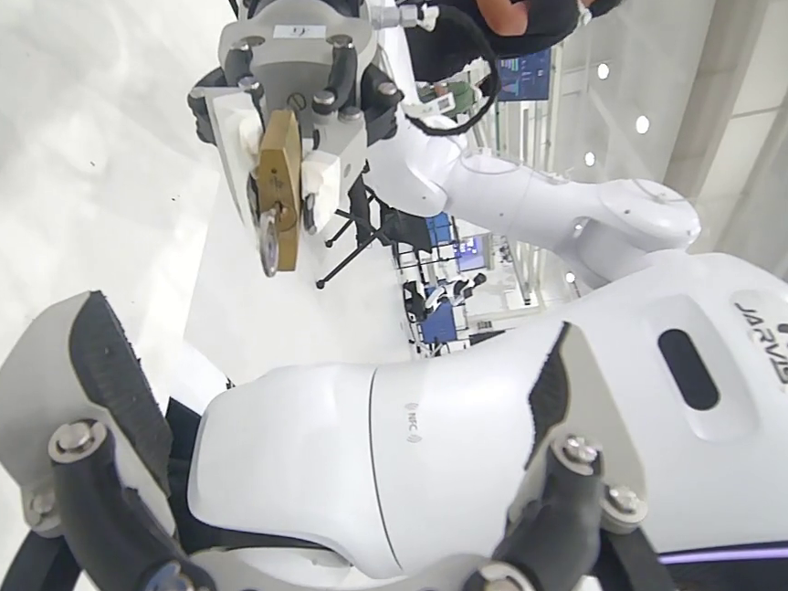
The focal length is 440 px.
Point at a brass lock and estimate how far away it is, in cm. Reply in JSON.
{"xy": [279, 171], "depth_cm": 13.0}
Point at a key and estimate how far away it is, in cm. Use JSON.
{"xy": [268, 247], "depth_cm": 14.3}
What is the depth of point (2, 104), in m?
0.245
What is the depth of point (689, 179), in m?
4.023
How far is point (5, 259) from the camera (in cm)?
23.5
